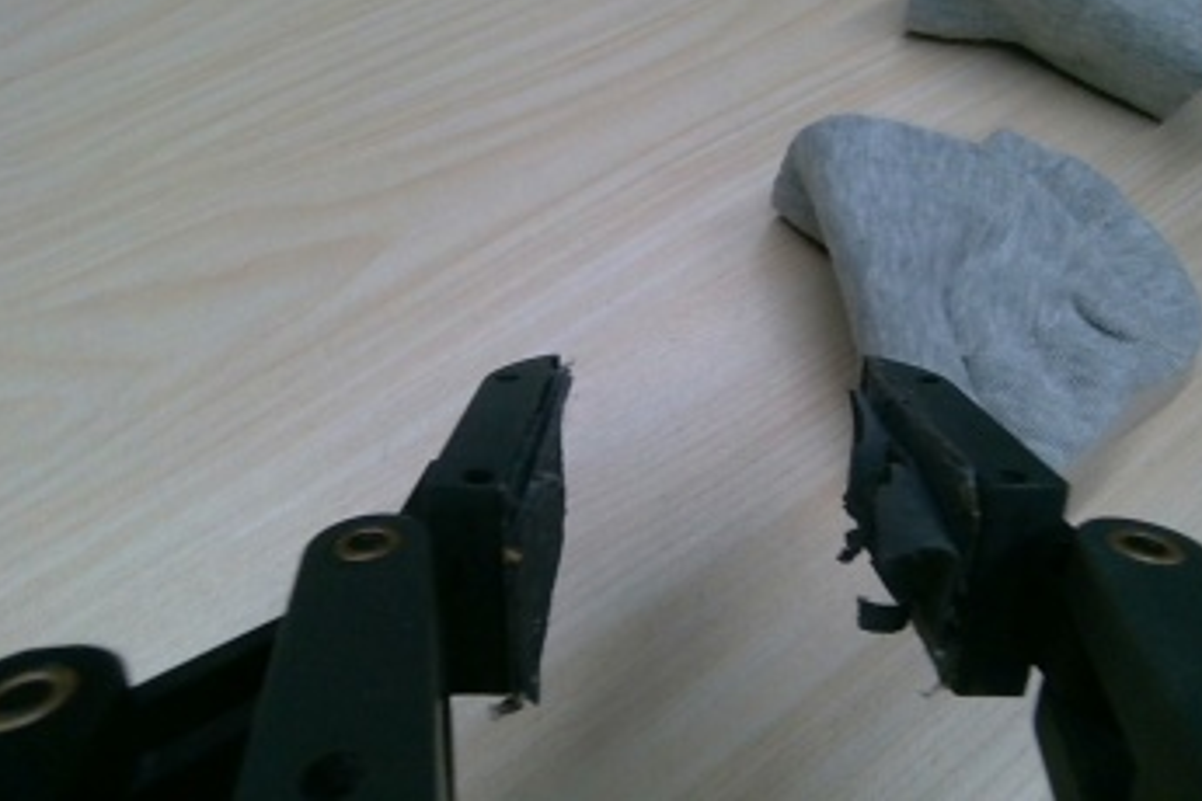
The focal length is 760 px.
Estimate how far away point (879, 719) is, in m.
0.125
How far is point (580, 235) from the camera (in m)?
0.178
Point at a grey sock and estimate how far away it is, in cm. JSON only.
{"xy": [1015, 287], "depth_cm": 15.2}
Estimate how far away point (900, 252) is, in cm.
14.5
